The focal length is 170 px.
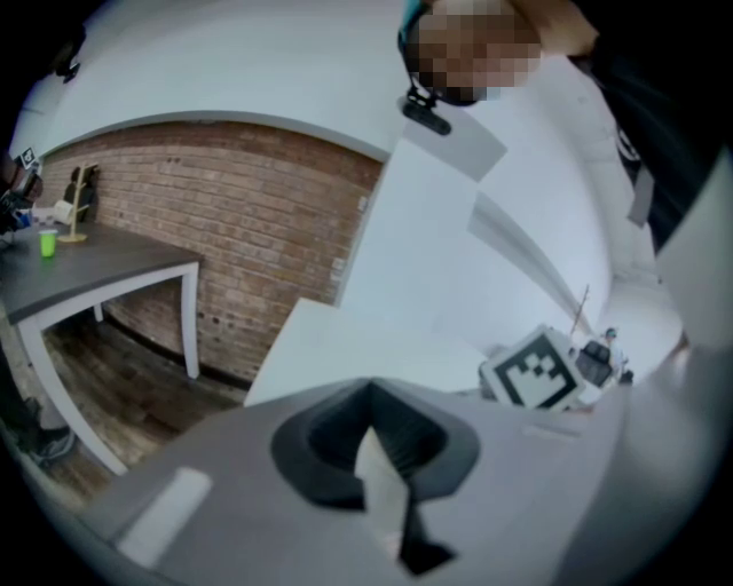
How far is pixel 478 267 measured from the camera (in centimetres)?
93.3

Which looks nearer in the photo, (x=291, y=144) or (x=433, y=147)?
(x=433, y=147)

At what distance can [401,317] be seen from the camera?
0.70 metres

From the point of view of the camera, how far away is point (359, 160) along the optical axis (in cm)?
66.8

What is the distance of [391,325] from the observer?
2.150 ft

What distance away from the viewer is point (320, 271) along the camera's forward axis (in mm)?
774

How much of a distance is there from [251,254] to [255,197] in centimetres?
25.7

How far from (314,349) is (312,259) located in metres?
0.51

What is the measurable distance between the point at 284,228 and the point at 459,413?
0.82 meters

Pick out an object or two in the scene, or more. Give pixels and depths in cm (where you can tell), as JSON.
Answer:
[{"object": "brick wall", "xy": [228, 193], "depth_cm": 59.3}, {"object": "grey table", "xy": [92, 258]}]

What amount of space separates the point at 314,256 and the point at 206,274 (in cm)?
55.2

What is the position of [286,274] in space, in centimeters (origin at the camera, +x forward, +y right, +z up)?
(74.6, -36.3, 8.6)

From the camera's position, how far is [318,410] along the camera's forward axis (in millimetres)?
62

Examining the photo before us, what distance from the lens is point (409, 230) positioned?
0.61 metres

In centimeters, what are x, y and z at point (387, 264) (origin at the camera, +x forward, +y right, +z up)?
(63.2, 7.8, 10.4)

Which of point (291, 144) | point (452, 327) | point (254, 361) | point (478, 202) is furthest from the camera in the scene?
point (452, 327)

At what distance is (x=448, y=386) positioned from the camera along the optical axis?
372 millimetres
